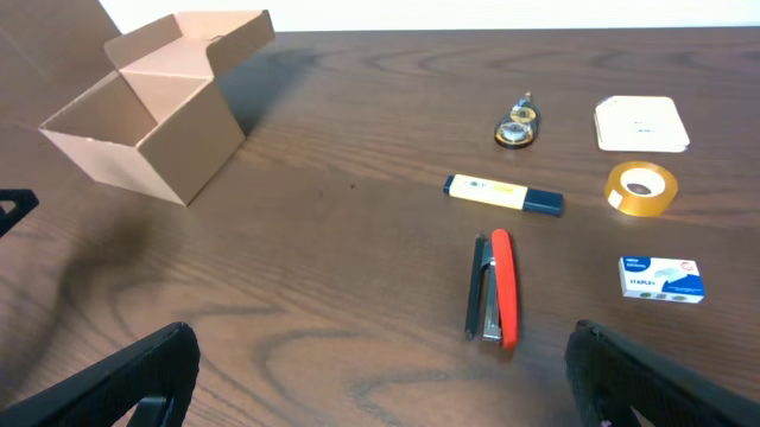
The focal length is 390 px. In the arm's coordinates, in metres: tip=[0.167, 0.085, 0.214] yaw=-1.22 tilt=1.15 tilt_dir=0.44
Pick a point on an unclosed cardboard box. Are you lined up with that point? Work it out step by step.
Unclosed cardboard box: at (154, 138)
Where the gripper would land if lowered straight down: below the image
Offset right in the image ~ -0.277 m
Offset up in the image ~ 0.304 m
Image right, in the arm's axes = (cos(yaw), sin(yaw)) = (cos(-1.22), sin(-1.22)) = (0.344, -0.939)
Image up, in the arm's axes = (-sin(yaw), cos(yaw)) = (0.939, 0.344)
Move = offset right * image right + offset up * image up = -0.277 * (0.344, -0.939) + 0.304 * (0.939, 0.344) = (0.190, 0.365) m
Goal = tip + move = (0.167, 0.085) + (0.190, 0.365) = (0.357, 0.450) m
Length of the move = sqrt(0.190**2 + 0.365**2) = 0.411 m
Lined up (within 0.02 m)? 0.411 >= 0.02, so no
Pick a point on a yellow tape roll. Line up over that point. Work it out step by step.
Yellow tape roll: at (643, 185)
Where the gripper would land if lowered straight down: below the image
Offset right in the image ~ 0.209 m
Offset up in the image ~ 0.217 m
Image right, in the arm's axes = (cos(yaw), sin(yaw)) = (cos(-1.22), sin(-1.22)) = (0.344, -0.939)
Image up, in the arm's axes = (-sin(yaw), cos(yaw)) = (0.939, 0.344)
Move = offset right * image right + offset up * image up = 0.209 * (0.344, -0.939) + 0.217 * (0.939, 0.344) = (0.276, -0.122) m
Goal = tip + move = (0.167, 0.085) + (0.276, -0.122) = (0.443, -0.037) m
Length of the move = sqrt(0.276**2 + (-0.122)**2) = 0.302 m
Lined up before moving (within 0.02 m)? 0.302 >= 0.02, so no
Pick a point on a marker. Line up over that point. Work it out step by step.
Marker: at (481, 190)
Where the gripper would land if lowered straight down: below the image
Offset right in the image ~ 0.065 m
Offset up in the image ~ 0.239 m
Image right, in the arm's axes = (cos(yaw), sin(yaw)) = (cos(-1.22), sin(-1.22)) = (0.344, -0.939)
Image up, in the arm's axes = (-sin(yaw), cos(yaw)) = (0.939, 0.344)
Move = offset right * image right + offset up * image up = 0.065 * (0.344, -0.939) + 0.239 * (0.939, 0.344) = (0.247, 0.021) m
Goal = tip + move = (0.167, 0.085) + (0.247, 0.021) = (0.414, 0.106) m
Length of the move = sqrt(0.247**2 + 0.021**2) = 0.248 m
Lined up before moving (within 0.02 m)? 0.248 >= 0.02, so no
